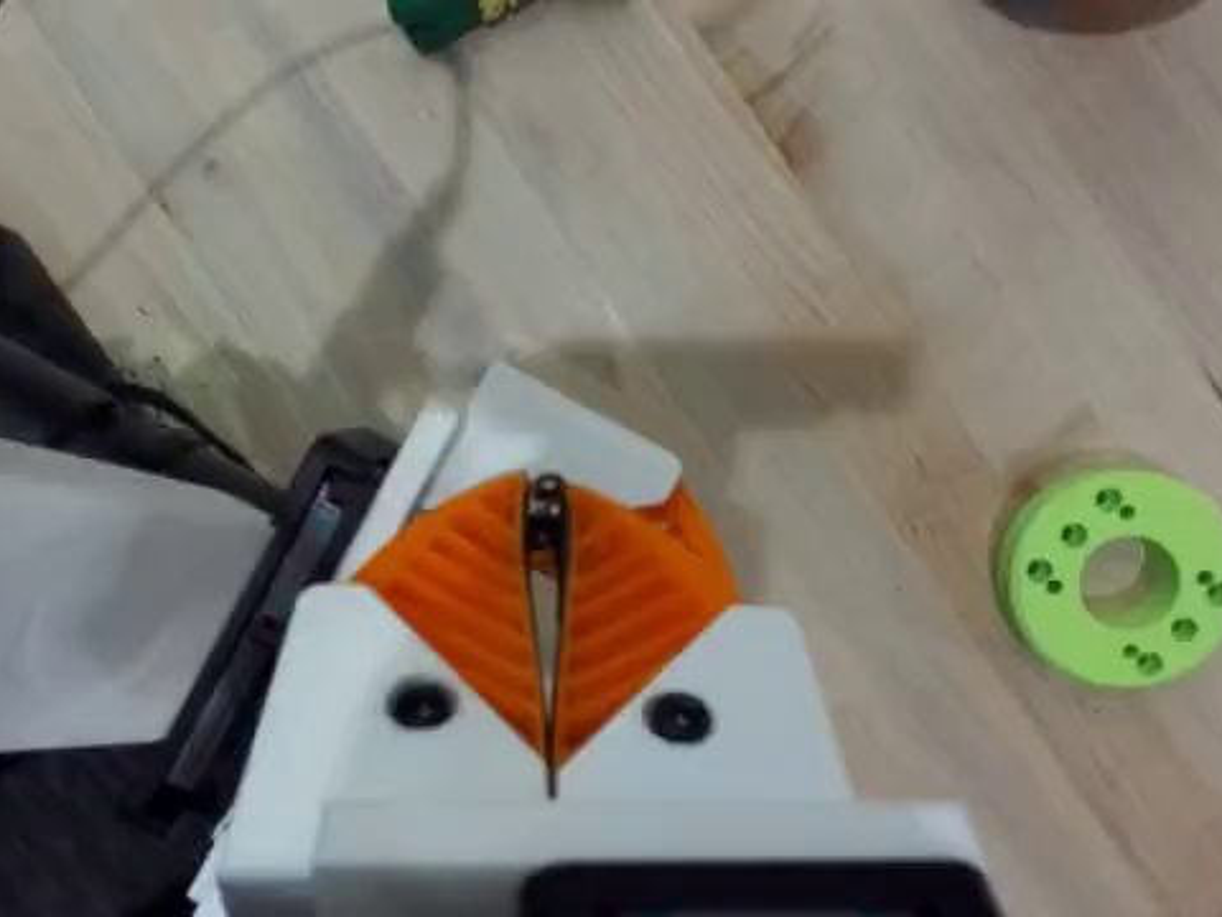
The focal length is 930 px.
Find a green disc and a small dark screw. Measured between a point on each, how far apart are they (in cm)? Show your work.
Green disc: pixel (1126, 640), depth ≈ 37.8 cm
Small dark screw: pixel (421, 699), depth ≈ 13.7 cm
Offset in the image plane ≈ 26.2 cm
Depth offset = 37.8 − 13.7 = 24.1 cm
Total distance = √(offset in the image plane² + depth offset²) = √(26.2² + 24.1²) = 35.6 cm
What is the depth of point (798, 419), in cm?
39.6
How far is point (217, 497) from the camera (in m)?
0.210
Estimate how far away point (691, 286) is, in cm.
39.3
